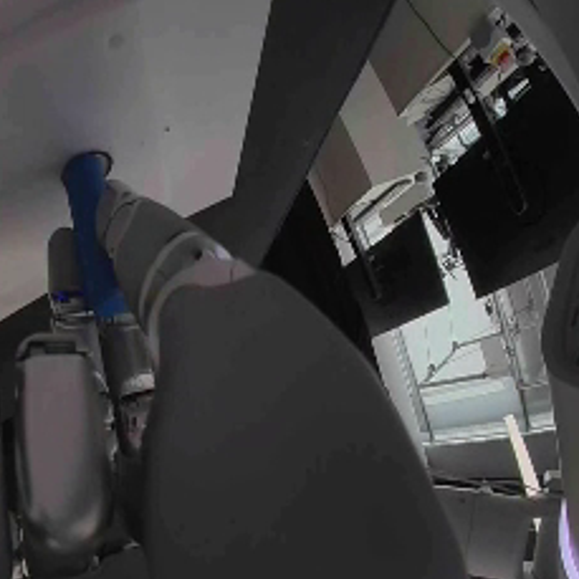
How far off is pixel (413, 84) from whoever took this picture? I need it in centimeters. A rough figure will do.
89
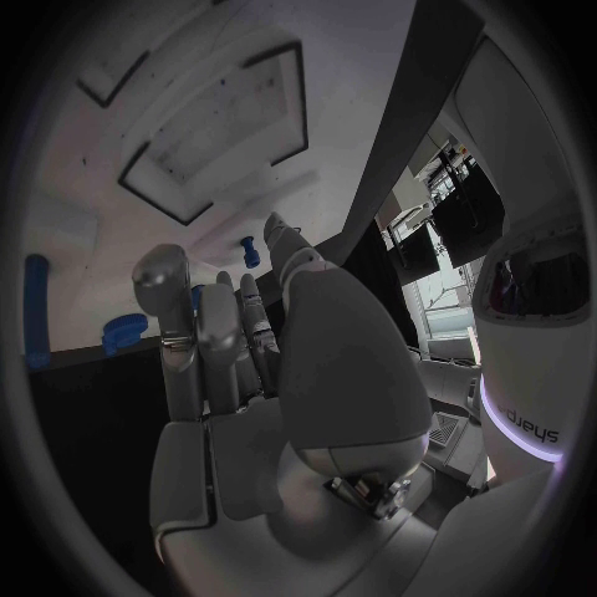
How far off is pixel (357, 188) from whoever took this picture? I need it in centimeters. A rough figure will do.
16
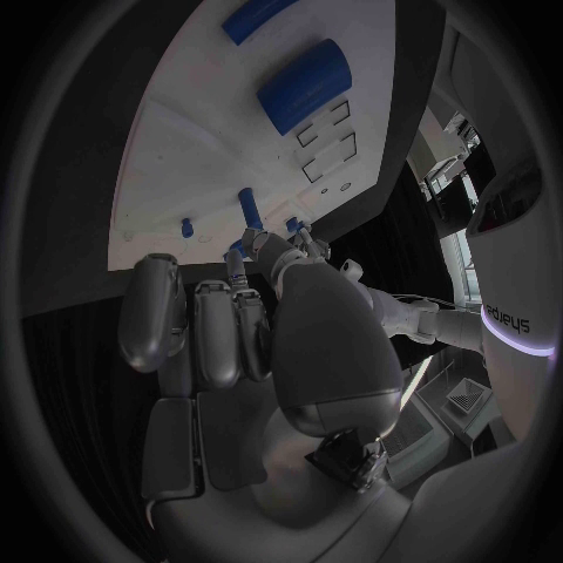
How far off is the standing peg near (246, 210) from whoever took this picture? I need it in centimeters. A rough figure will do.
16
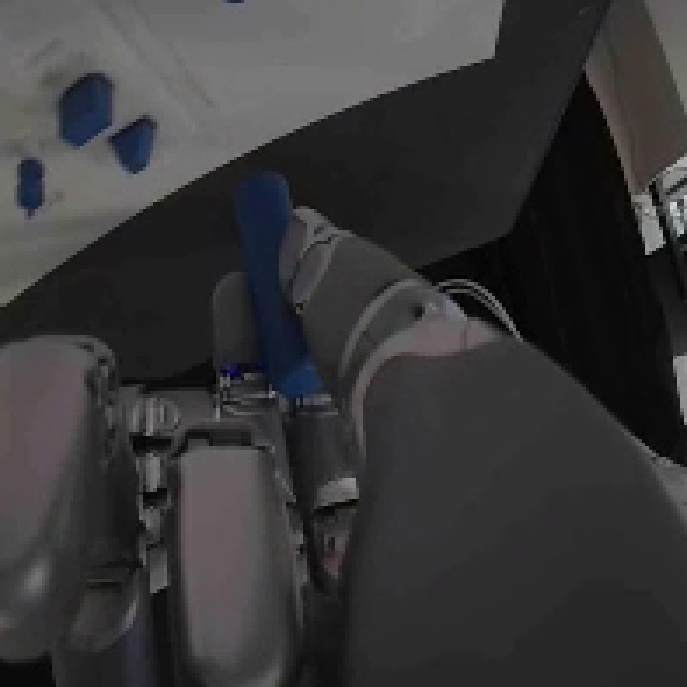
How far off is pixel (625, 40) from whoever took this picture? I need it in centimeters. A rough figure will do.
117
